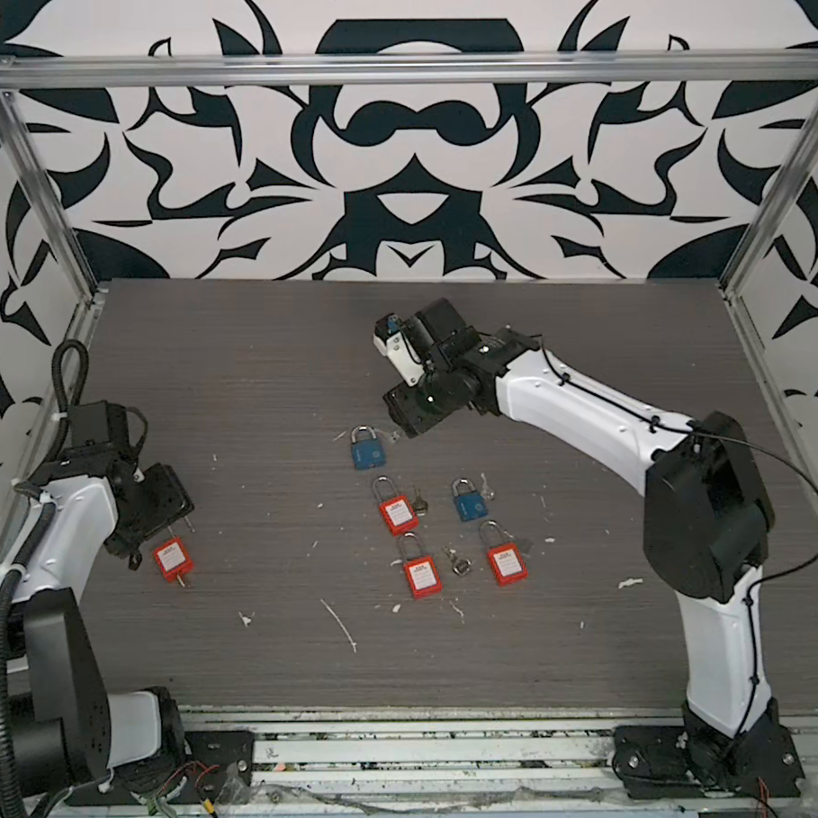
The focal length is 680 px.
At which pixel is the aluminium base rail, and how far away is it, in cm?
(723, 764), 65.4 cm
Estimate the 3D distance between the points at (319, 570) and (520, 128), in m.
0.722
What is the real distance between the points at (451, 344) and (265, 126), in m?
0.525
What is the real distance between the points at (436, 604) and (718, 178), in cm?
82.2
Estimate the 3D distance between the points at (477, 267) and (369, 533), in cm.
56.3
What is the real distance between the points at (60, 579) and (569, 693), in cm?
60.5
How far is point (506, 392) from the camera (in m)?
0.661
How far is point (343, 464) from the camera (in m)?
1.023
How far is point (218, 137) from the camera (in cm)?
106.3
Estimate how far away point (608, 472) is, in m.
0.598
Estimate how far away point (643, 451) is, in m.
0.546
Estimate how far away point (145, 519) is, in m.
0.778
